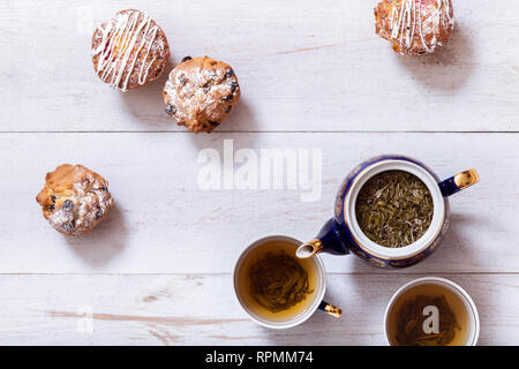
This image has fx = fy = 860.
Ignore everything else; how wide is the second teacup of tea at <280, 284>? Report lengths in mm. Return JSON. -> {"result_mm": 81}
Any idea how wide the muffin with raisins at <201, 93> is? Report lengths in mm. Return JSON. -> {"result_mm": 70}
